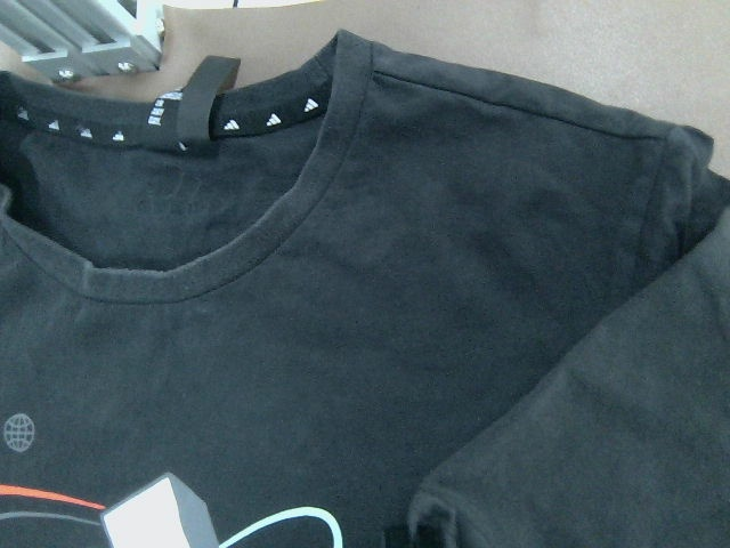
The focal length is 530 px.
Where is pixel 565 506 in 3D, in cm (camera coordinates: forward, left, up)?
(19.6, -7.4, -8.7)

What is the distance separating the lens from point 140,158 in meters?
0.26

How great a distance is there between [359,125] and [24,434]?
0.698 ft

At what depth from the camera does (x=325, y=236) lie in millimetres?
236

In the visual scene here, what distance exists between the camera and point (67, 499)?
0.24 meters

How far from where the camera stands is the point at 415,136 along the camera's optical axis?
23.3 centimetres

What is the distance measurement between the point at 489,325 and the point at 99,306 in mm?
179

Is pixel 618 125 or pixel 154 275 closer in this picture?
pixel 618 125

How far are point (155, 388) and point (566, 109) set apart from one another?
21.9 cm

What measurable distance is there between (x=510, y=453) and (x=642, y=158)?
0.424 ft

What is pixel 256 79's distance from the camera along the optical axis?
0.26m

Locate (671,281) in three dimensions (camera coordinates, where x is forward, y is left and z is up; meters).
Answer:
(0.207, -0.120, -0.004)

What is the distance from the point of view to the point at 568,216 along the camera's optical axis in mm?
217

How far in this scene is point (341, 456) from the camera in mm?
219

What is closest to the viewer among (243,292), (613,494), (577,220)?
(613,494)

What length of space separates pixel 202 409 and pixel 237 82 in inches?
6.11

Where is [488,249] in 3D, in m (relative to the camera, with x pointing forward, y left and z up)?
(0.221, -0.051, 0.010)

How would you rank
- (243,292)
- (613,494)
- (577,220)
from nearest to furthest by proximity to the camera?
1. (613,494)
2. (577,220)
3. (243,292)

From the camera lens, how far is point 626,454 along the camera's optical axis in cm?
19.7

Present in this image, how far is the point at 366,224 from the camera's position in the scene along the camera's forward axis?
0.23 meters

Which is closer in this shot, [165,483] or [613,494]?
[613,494]

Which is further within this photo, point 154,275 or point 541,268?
point 154,275

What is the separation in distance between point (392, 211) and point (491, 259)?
47 mm
